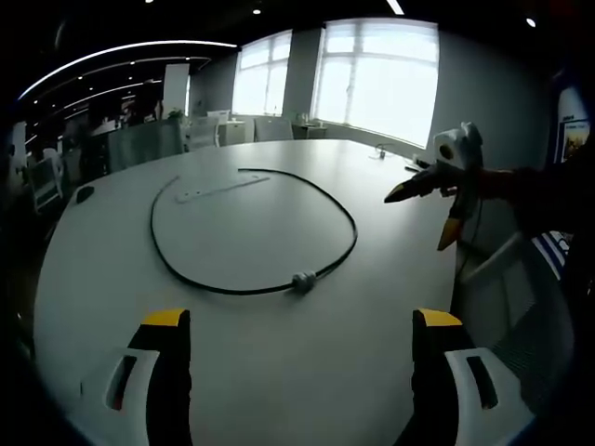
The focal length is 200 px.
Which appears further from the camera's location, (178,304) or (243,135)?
(243,135)

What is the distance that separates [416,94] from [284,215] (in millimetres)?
2421

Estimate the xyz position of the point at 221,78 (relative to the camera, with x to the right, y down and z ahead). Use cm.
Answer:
(-205.9, -382.9, 380.2)

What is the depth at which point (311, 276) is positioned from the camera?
10.11 inches

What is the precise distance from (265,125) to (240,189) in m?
1.514

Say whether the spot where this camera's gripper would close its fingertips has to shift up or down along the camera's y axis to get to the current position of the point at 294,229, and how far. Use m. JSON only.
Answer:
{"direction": "up", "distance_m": 0.050}

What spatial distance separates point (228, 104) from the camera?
12.985ft

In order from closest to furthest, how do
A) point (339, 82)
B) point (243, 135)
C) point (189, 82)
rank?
point (339, 82) → point (243, 135) → point (189, 82)

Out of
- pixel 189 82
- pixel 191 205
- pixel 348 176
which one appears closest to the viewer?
pixel 191 205

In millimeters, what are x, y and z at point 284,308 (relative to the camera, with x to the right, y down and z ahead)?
(-20, 104, 230)

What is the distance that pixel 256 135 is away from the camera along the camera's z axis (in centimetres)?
168.8

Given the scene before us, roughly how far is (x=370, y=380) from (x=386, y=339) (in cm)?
6.0

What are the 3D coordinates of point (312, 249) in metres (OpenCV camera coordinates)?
(0.021, 0.043, 0.338)

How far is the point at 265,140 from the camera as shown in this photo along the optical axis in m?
1.749

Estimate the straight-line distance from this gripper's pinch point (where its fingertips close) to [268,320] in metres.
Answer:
0.118

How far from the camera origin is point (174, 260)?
0.265 metres

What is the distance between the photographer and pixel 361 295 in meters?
0.258

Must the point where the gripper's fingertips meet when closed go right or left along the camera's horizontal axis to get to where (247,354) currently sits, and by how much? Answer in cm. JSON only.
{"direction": "left", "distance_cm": 5.9}

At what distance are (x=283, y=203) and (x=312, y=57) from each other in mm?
3177

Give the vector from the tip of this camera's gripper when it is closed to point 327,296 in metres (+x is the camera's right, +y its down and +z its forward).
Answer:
(0.033, 0.039, 0.138)

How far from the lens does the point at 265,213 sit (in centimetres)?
42.2

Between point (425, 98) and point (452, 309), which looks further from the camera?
point (425, 98)

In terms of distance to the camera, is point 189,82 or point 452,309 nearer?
point 452,309

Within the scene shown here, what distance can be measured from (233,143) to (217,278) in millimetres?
3488

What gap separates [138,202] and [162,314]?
0.505 metres

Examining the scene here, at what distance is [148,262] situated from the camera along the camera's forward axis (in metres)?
0.248

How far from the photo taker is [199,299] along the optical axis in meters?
0.218
